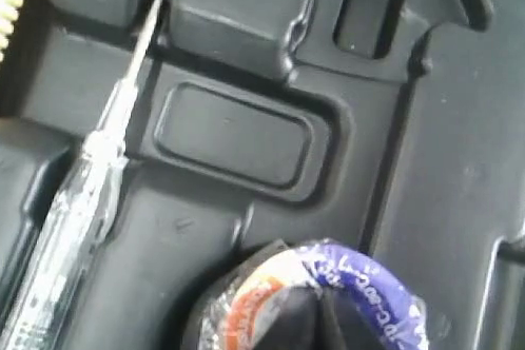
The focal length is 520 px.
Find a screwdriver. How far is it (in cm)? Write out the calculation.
Pixel: (81, 215)
Edge pixels: (61, 186), (116, 208)
Apparent size = √((116 − 61)² + (208 − 186)²) = 59 px
Real size ≈ 1.4 cm
Depth = focal length × real size ÷ apparent size = 520 × 1.4 ÷ 59 = 12.3 cm
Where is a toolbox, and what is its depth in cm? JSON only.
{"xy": [416, 115], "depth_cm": 14.6}
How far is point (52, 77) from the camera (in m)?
0.15
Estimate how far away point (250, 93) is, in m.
0.15
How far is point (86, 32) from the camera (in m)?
0.15
